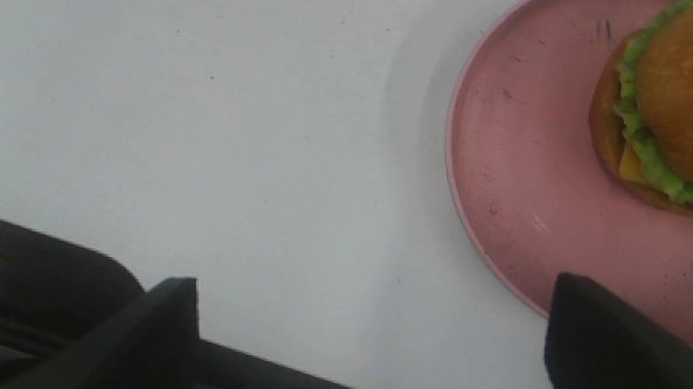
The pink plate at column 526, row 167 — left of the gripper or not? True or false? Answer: false
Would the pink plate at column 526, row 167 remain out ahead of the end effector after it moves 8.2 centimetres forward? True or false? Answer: true
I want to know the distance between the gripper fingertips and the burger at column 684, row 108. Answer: 19.5 centimetres
